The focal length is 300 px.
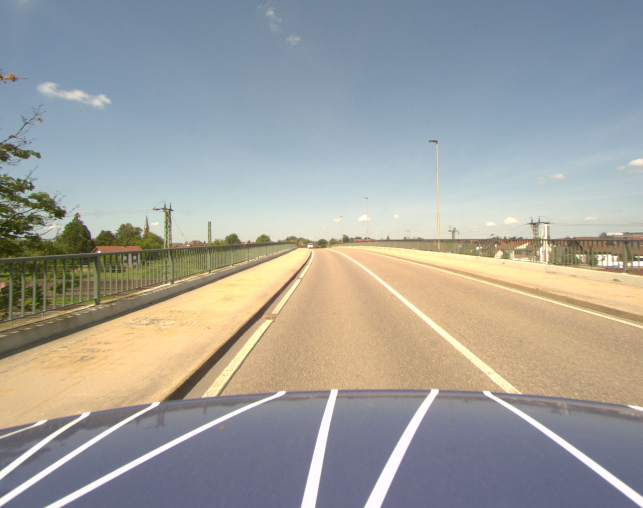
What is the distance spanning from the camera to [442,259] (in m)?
17.8

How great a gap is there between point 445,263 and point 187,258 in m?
12.4

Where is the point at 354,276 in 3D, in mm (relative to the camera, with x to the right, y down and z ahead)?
(1438, 957, 12677)

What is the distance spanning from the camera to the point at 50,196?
25.7 ft

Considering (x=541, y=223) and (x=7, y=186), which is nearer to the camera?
(x=7, y=186)

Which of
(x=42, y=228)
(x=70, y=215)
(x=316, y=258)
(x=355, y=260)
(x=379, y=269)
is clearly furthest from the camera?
(x=316, y=258)

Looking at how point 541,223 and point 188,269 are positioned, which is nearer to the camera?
point 188,269

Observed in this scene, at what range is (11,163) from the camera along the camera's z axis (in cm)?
671

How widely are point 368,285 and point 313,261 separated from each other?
11.7 metres

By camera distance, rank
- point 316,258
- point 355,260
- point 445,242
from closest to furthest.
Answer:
1. point 445,242
2. point 355,260
3. point 316,258

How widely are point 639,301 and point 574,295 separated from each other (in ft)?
3.55

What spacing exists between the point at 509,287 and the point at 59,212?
11997mm

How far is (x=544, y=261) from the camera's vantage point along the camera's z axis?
10421 millimetres

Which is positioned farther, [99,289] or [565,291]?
[565,291]

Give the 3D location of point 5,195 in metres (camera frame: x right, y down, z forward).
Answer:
(-6.03, -1.13, 5.94)

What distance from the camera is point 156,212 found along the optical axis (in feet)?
105

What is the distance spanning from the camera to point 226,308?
22.6ft

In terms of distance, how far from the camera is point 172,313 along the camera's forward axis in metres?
6.50

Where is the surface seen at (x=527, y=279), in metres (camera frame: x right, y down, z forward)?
(6.71, 0.83, 9.37)

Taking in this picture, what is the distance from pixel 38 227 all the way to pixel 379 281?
9.73 m

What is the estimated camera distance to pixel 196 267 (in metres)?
9.46

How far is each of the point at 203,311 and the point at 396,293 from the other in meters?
5.18

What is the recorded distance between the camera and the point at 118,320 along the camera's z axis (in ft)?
19.1
